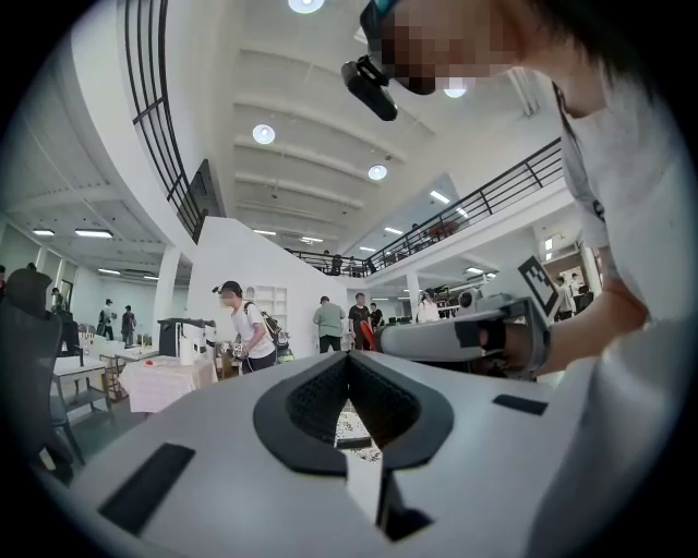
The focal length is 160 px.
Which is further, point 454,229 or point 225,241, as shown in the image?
point 454,229

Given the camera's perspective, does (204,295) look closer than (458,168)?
Yes

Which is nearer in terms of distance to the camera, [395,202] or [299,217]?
[395,202]

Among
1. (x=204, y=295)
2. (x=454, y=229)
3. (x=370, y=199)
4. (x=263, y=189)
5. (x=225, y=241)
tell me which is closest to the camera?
(x=204, y=295)

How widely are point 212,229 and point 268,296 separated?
231.5 cm

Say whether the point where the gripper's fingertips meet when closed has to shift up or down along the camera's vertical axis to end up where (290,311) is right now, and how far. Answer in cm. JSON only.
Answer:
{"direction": "down", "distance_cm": 79.4}

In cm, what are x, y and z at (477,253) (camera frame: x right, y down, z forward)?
(358.1, -63.0, 386.8)

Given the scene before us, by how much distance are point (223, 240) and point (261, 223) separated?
14.001 ft

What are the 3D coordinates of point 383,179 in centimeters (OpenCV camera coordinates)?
(134.3, -370.9, 569.0)

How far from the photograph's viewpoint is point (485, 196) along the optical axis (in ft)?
10.636

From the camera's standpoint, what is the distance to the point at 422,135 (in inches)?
153.01

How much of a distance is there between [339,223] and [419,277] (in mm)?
4637

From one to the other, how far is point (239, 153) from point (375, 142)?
423.5 centimetres

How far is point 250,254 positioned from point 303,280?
149.1 cm

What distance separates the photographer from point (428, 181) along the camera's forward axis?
4710 millimetres

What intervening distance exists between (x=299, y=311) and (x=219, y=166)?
15.501 feet

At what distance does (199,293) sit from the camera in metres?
2.899

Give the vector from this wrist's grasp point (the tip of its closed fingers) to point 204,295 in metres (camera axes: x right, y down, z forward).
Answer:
(-3.183, 0.389, 2.834)

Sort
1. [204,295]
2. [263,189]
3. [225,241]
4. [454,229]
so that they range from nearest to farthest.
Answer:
1. [204,295]
2. [225,241]
3. [454,229]
4. [263,189]

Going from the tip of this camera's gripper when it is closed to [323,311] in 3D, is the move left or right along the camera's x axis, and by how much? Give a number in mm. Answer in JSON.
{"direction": "left", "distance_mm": 523}

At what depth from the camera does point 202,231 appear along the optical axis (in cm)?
325.0

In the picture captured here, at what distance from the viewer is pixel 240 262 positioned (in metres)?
3.520

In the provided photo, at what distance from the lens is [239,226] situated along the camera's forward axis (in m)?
3.716

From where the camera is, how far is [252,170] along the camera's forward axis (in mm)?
4601

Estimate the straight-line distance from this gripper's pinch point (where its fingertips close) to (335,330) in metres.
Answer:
3.361

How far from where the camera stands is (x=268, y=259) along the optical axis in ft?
12.650

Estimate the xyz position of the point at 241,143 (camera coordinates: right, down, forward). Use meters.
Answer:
(-3.115, -3.890, 3.513)
